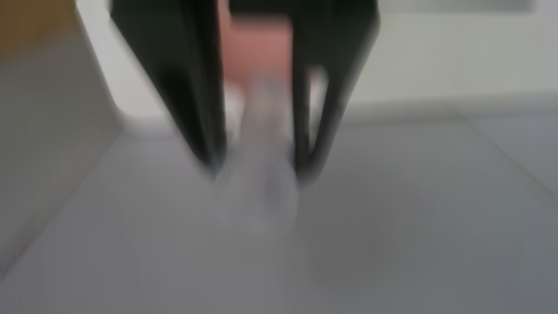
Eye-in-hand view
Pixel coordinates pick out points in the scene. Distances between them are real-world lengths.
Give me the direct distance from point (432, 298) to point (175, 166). Approximately 23.4 cm.
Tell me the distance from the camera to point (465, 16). Close to 29.3 cm.
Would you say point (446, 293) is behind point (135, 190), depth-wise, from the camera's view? No
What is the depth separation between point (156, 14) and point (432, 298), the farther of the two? By about 10.5 cm.
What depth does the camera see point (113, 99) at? 32.4 cm, roughly.
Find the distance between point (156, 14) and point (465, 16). Just about 33.3 cm.
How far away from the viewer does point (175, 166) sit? I'd estimate 28.8 cm.
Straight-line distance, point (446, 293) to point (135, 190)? About 24.6 cm, straight-line.
